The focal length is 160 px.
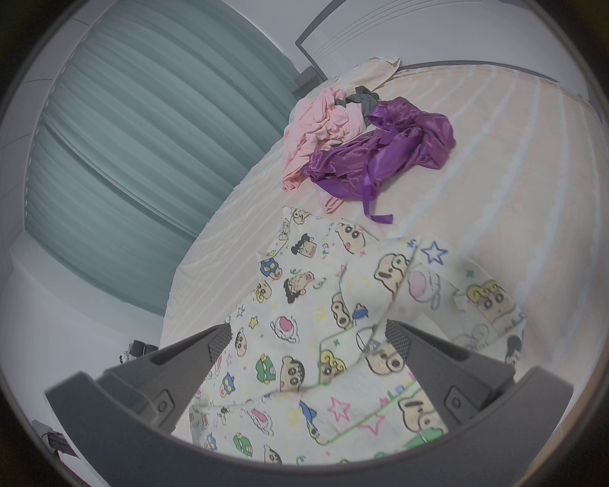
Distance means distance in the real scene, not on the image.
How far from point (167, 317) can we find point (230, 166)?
1.206 meters

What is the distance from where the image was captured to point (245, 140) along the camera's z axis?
1147mm

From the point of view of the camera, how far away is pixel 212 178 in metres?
1.209

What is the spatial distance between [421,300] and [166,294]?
8.003 feet

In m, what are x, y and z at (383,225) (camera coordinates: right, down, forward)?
(0.109, -0.025, 0.213)

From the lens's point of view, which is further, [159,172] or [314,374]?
[159,172]

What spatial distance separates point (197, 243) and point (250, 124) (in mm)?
994

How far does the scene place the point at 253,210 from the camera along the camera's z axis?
0.563 meters

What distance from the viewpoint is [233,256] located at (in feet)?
1.602

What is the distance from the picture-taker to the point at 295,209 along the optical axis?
331 mm

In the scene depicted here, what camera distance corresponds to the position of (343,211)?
0.275m

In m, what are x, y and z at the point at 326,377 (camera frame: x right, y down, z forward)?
(0.024, 0.149, 0.151)

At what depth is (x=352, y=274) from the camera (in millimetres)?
184

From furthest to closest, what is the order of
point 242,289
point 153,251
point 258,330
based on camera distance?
1. point 153,251
2. point 242,289
3. point 258,330

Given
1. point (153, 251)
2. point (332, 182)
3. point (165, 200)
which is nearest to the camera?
point (332, 182)

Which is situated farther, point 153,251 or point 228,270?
point 153,251

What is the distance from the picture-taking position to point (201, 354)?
0.192 ft

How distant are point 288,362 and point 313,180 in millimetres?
342

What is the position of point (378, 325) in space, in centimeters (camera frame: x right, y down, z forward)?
(7.7, 8.6, 15.2)

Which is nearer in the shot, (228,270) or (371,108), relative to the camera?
(371,108)

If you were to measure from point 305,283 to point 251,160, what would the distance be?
1.340 m

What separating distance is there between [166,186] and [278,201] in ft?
4.265

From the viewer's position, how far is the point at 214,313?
0.397 meters
